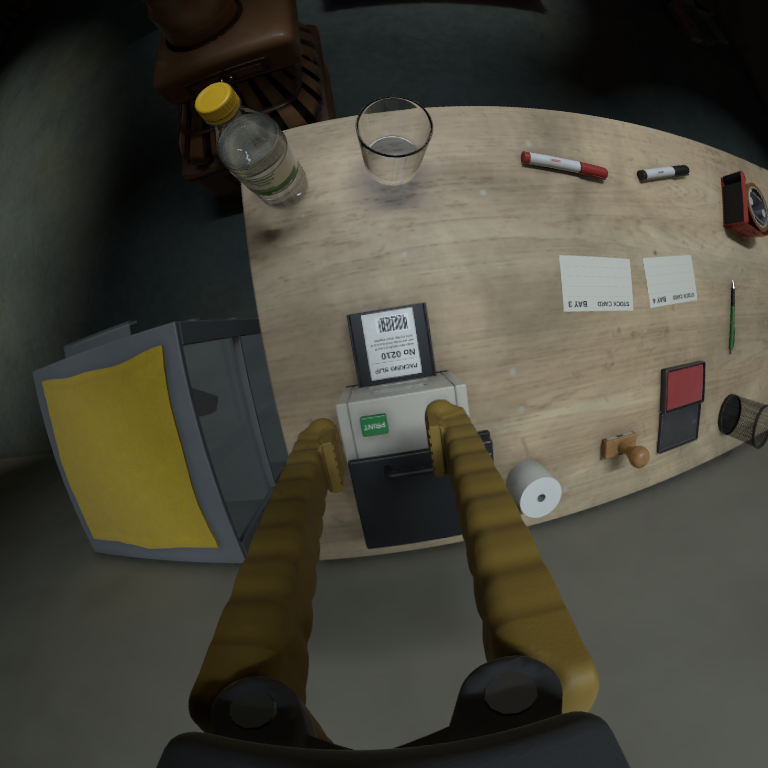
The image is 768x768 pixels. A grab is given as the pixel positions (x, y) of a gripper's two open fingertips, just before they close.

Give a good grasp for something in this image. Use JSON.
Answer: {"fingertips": [[621, 458], [641, 443]]}

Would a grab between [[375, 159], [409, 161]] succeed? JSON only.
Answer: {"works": false, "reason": "too_narrow"}

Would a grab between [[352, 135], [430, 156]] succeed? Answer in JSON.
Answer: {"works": true}

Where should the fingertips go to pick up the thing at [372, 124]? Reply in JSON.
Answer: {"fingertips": [[356, 158], [428, 163]]}

